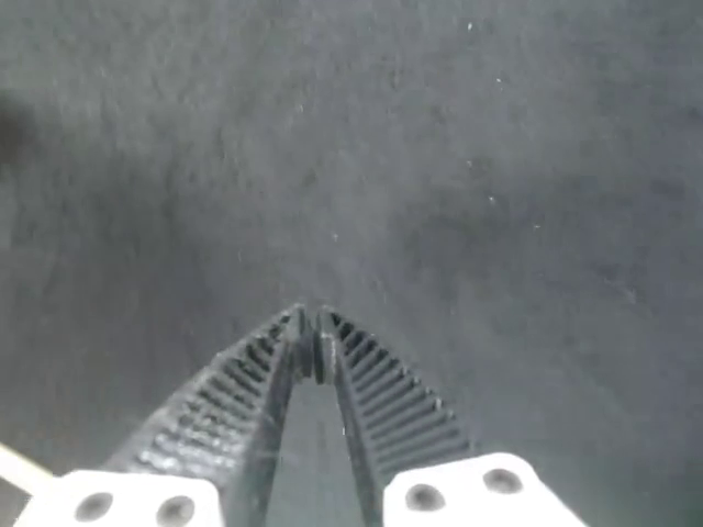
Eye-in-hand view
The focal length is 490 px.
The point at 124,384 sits 17.6 cm from the camera.
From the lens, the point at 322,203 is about 17.4 cm away.
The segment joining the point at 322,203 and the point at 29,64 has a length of 12.3 cm.
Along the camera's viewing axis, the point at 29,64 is 18.5 cm out.
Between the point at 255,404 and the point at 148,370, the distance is 9.6 cm.
